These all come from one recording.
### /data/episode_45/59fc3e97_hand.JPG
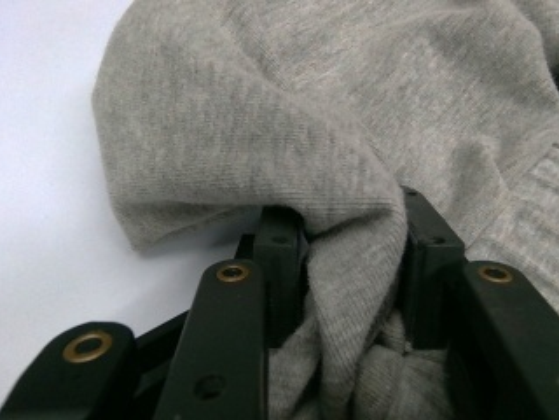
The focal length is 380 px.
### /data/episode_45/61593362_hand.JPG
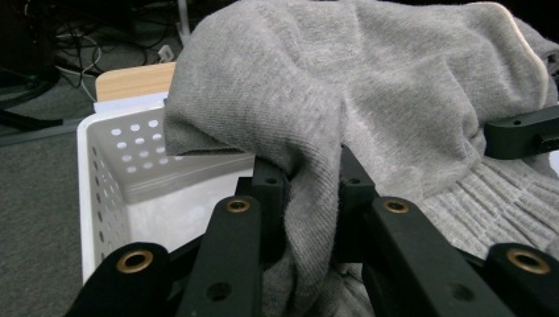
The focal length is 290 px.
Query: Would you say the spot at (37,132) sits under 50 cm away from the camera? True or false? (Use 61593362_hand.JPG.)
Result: false
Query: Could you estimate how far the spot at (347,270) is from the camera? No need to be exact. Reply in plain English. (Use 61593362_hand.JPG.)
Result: The spot at (347,270) is at a depth of 9 cm.
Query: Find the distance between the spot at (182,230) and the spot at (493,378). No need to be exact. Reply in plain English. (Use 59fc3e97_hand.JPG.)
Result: The segment joining the spot at (182,230) and the spot at (493,378) has a length of 7 cm.
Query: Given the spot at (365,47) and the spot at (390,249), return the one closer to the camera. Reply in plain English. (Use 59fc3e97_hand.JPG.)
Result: From the camera's viewpoint, the closer of the spot at (365,47) and the spot at (390,249) is the spot at (390,249).
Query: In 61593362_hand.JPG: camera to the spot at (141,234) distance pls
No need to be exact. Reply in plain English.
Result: From where the picture was taken, the spot at (141,234) is about 26 cm away.
